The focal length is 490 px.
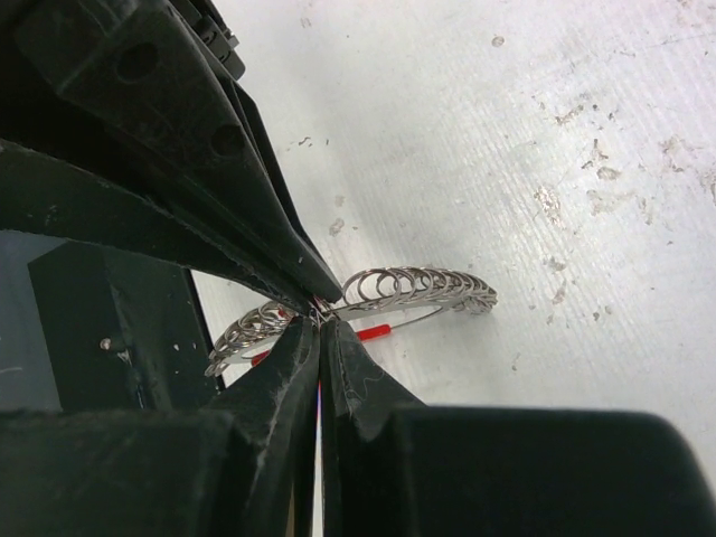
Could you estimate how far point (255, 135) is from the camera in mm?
165

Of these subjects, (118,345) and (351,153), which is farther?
(118,345)

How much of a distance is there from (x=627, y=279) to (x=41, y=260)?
1.323 ft

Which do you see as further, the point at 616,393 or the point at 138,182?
the point at 616,393

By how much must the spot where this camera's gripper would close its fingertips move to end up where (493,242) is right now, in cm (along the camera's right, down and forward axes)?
(8.9, -3.3, 13.1)

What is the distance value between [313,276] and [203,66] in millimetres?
78

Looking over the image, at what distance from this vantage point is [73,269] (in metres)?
0.356

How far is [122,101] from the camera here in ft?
0.272

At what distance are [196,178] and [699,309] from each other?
25.4 cm

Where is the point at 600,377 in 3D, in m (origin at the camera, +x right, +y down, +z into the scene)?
(0.126, 0.057, 0.259)

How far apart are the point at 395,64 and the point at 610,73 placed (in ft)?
0.398

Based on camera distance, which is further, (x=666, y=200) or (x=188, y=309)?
(x=188, y=309)

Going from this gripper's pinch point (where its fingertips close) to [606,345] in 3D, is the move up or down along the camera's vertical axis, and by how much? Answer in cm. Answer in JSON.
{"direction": "down", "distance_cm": 2.2}

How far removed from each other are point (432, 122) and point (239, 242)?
7.75 inches

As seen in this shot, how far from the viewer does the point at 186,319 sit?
32.8 cm

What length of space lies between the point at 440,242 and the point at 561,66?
0.119 metres

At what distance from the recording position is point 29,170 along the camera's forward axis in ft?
0.266

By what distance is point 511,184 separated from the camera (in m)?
0.280

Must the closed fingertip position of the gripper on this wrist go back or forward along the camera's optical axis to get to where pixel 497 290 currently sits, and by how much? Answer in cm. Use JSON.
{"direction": "forward", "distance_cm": 12.8}

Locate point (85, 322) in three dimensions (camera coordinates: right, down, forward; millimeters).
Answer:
(-203, 40, 349)

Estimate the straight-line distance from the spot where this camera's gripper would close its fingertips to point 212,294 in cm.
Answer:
19.7

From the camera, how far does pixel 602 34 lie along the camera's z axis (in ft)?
0.902

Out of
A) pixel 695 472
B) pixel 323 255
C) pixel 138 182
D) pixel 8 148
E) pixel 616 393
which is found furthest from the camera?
pixel 323 255

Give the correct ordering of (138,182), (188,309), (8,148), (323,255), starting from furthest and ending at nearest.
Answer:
1. (188,309)
2. (323,255)
3. (138,182)
4. (8,148)

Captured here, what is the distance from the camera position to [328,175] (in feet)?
1.019

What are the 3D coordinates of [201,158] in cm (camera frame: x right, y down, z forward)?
(-3.5, -2.5, 10.8)

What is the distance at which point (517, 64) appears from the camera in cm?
28.6
